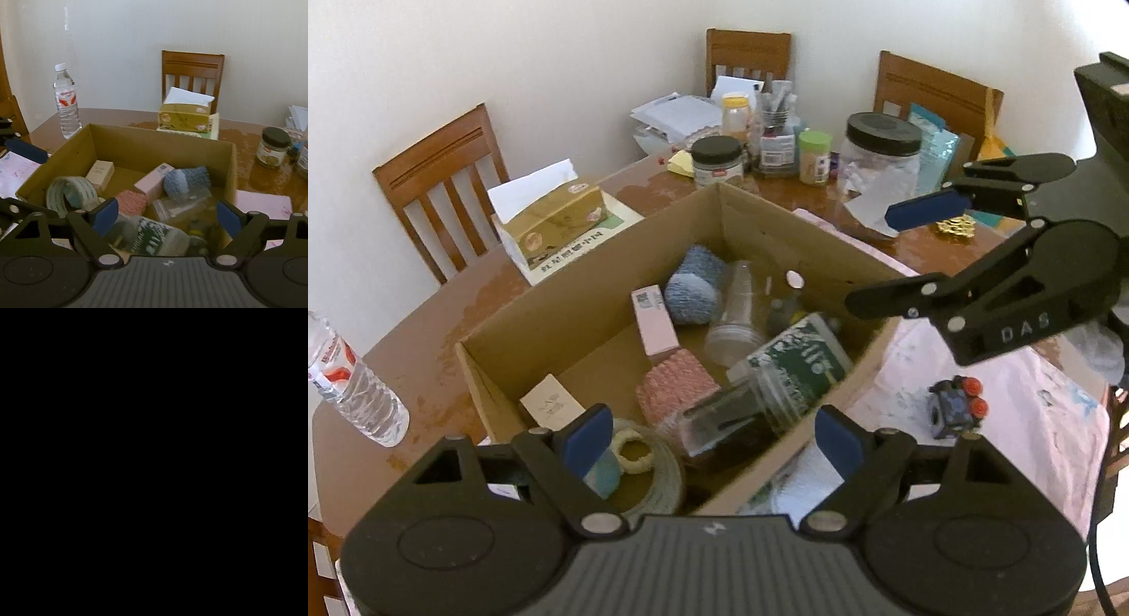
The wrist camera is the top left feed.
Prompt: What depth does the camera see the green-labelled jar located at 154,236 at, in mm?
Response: Close to 226mm.

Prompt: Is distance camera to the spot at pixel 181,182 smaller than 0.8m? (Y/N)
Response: Y

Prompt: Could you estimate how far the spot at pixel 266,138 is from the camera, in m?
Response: The depth is 0.396m.

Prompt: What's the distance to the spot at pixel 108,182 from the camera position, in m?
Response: I'd say 0.401m.

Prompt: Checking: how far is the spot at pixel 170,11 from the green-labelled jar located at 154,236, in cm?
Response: About 122.3cm.

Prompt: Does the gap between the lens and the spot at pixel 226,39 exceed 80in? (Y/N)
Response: N

